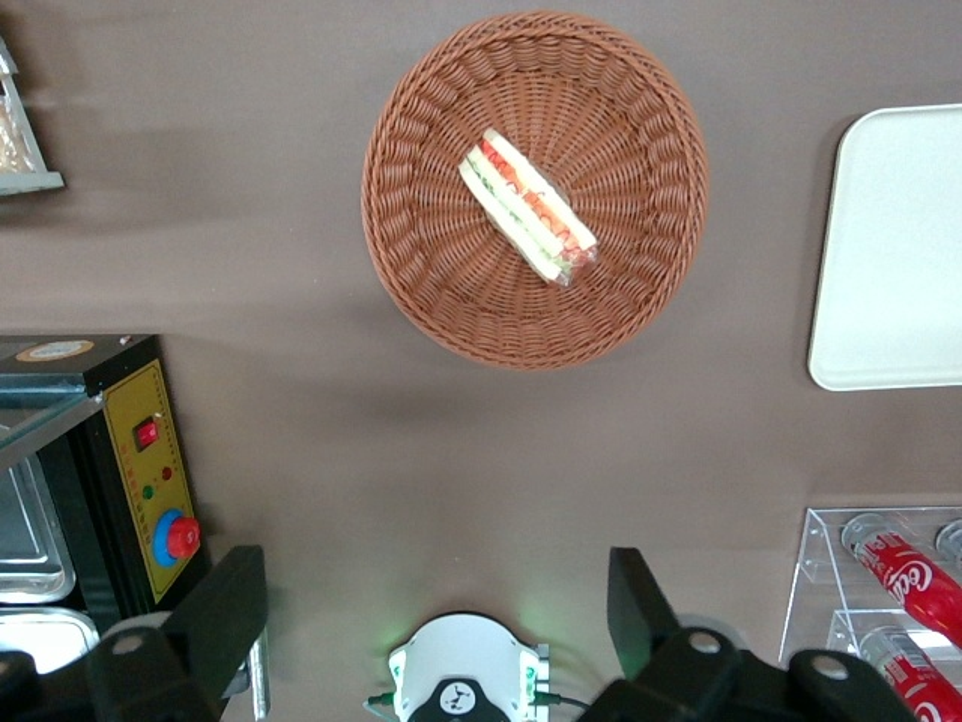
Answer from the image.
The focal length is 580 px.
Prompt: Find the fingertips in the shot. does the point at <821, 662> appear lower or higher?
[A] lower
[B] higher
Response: [A]

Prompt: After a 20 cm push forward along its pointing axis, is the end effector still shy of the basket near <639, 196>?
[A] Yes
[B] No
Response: [A]

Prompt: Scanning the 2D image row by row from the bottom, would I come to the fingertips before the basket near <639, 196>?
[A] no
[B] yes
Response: [B]

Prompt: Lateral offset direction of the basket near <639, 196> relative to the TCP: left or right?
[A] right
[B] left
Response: [A]

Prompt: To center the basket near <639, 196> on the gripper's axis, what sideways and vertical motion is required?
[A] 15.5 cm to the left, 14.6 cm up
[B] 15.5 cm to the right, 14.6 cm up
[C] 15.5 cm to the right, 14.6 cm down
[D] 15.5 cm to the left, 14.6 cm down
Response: [B]

